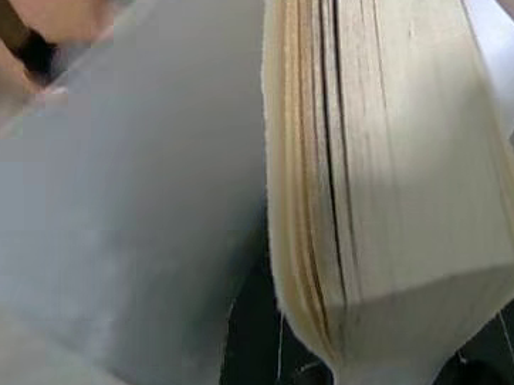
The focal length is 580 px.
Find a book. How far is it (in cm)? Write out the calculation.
Location: (391, 117)
Opposite edges: (265, 115), (481, 53)
Size in pixels = √((481 - 265)² + (115 - 53)²) = 225 px
Physical size ≈ 2.7 cm
Distance = focal length × physical size / size in pixels = 580 × 2.7 / 225 = 7.0 cm
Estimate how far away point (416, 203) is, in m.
0.060
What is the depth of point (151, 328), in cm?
7.7
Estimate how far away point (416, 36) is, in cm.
7.0
